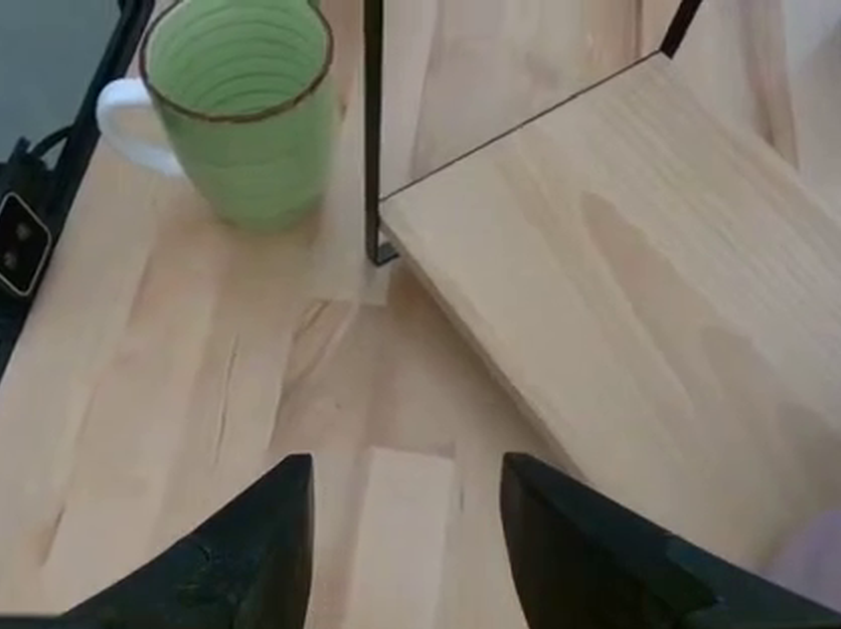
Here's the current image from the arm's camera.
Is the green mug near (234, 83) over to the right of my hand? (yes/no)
no
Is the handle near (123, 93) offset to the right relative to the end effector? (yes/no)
no
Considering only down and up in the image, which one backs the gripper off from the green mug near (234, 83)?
down
